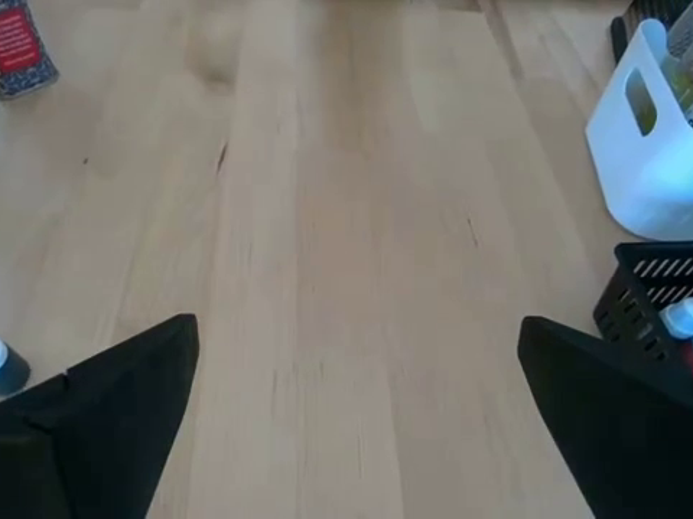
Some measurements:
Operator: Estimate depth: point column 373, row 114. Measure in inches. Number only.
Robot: 14.3
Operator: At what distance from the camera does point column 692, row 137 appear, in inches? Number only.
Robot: 10.4
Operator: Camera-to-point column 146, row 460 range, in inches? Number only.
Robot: 3.2
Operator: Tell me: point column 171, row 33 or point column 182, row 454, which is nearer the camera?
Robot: point column 182, row 454
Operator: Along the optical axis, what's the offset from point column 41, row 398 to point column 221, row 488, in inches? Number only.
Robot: 5.4
